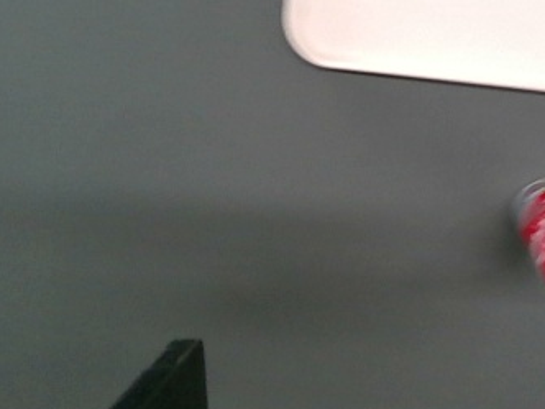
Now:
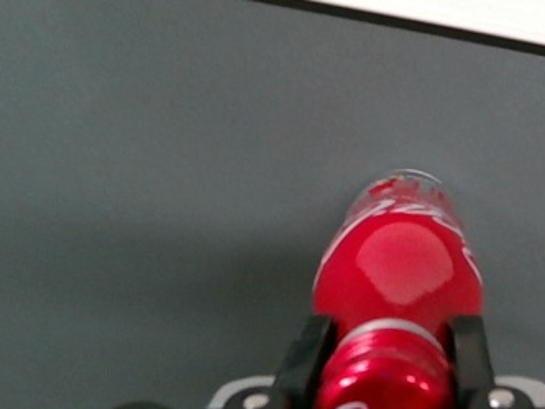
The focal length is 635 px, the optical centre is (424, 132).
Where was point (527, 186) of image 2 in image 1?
out of view
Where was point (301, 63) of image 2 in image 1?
[483, 121]
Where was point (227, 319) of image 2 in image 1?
[446, 275]
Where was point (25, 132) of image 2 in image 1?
[321, 174]
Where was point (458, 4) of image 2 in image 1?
out of view
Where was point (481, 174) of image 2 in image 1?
out of view
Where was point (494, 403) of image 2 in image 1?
on the gripper
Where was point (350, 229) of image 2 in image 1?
out of view
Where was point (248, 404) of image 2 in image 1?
on the gripper
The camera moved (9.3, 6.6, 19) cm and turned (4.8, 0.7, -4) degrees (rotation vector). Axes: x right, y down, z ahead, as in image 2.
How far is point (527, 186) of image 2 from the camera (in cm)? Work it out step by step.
In image 1: out of view, so can't triangulate
Depth by eye ≈ 29.5 cm
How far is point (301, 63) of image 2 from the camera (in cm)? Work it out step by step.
In image 1: (483, 121)
Lens distortion: small
Without the rotation = (483, 121) rotated by (-4.8, -0.7, 4) degrees = (474, 178)
Disparity in x = 474 - 301 = 173 px
Pixels from centre = 474 - 424 = 50 px
Depth = (focal length × move right - pixels from centre × move ahead) / disparity = (635 × 9.3 - 50 × 19) / 173 = (5905.5 - 950) / 173 = 4955.5 / 173 = 28.6 cm
